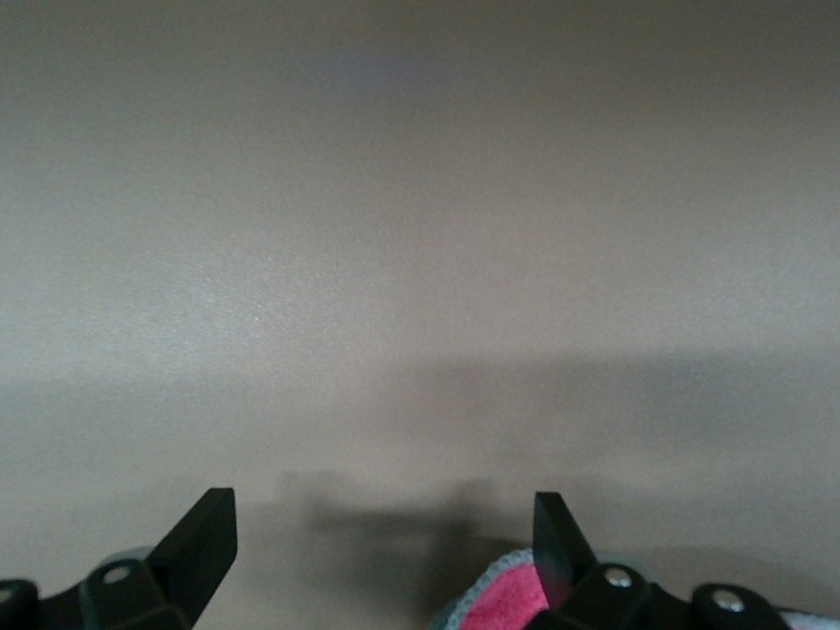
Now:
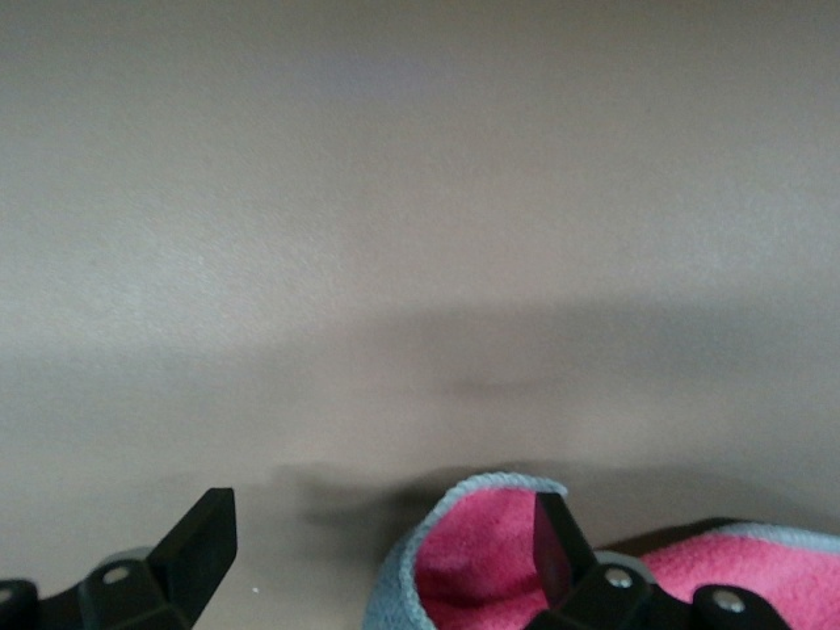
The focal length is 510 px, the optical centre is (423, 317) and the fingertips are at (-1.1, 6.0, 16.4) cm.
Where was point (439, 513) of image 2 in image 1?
[481, 587]
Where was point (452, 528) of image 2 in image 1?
[493, 602]
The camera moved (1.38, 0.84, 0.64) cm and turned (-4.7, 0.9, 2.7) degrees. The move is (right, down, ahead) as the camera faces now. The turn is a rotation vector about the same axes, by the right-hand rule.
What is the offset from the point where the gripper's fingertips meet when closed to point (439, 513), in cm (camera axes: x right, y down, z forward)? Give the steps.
Match in image 1: (481, 587)
Lens distortion: small
With the camera's turn undone = (481, 587) rotated by (4.7, -0.9, -2.7) degrees = (482, 532)
Disparity in x = 482 - 439 = 43 px
Pixels from centre = 482 - 423 = 59 px
Depth = (focal length × move right - pixels from centre × move ahead) / disparity = (510 × 1.38 - 59 × 0.64) / 43 = (703.8 - 37.76) / 43 = 666.04 / 43 = 15.5 cm
Right of the camera = (x - centre x) × depth / focal length = (439 - 423) × 15.5 / 510 = 0.5 cm
Down from the camera = (y - centre y) × depth / focal length = (513 - 317) × 15.5 / 510 = 6.0 cm
Offset = (right, down, depth) - fingertips = (0.5, 6.0, 15.5) - (-1.1, 6.0, 16.4) = (1.6, 0.0, -0.9) cm
Would the fingertips close on that exact spot? yes
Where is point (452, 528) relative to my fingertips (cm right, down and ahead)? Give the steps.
Match in image 1: (493, 602)
Lens distortion: small
With the camera's turn undone = (493, 602) rotated by (4.7, -0.9, -2.7) degrees = (494, 546)
Disparity in x = 494 - 452 = 42 px
Pixels from centre = 494 - 423 = 71 px
Depth = (focal length × move right - pixels from centre × move ahead) / disparity = (510 × 1.38 - 71 × 0.64) / 42 = (703.8 - 45.44) / 42 = 658.36 / 42 = 15.7 cm
Right of the camera = (x - centre x) × depth / focal length = (452 - 423) × 15.7 / 510 = 0.9 cm
Down from the camera = (y - centre y) × depth / focal length = (528 - 317) × 15.7 / 510 = 6.5 cm
Offset = (right, down, depth) - fingertips = (0.9, 6.5, 15.7) - (-1.1, 6.0, 16.4) = (2.0, 0.5, -0.7) cm
Would the fingertips close on that exact spot? yes
